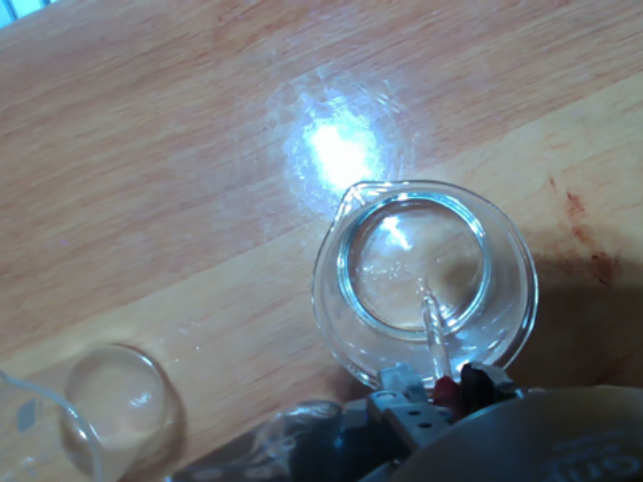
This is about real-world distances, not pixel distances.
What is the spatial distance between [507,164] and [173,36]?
18.7cm

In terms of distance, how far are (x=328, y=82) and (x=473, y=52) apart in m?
0.075

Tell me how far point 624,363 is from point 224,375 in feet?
0.685

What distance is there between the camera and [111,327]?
13.20 inches

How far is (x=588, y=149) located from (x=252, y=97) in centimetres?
17.4

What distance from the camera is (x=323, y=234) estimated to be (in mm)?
320

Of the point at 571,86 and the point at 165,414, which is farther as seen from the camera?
the point at 165,414

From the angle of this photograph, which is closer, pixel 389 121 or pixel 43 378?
pixel 389 121

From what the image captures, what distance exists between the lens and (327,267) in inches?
12.37

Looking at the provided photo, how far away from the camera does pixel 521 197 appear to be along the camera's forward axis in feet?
1.012

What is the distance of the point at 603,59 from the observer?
30.1 centimetres

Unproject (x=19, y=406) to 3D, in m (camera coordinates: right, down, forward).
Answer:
(-0.168, 0.092, 0.341)

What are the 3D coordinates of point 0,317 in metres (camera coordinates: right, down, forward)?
(-0.178, 0.043, 0.342)

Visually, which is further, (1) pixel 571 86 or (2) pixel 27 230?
(2) pixel 27 230

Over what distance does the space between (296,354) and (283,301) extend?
2.9cm

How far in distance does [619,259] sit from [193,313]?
22.4cm

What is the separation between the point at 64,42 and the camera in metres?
0.331

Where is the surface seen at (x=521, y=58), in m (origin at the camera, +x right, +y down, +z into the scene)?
(0.101, -0.092, 0.305)

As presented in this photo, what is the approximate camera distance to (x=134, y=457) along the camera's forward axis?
33.7cm

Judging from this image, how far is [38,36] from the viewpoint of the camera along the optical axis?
0.332 meters

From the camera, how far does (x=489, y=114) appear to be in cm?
30.8
